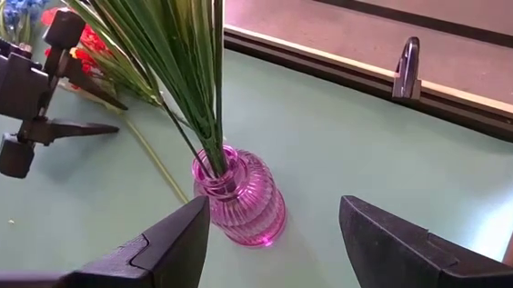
From the wrist camera, does the pink vase show up left or right of the gripper?
Left.

How much approach distance remains between the fingertips and the pink vase?
Roughly 86 mm.

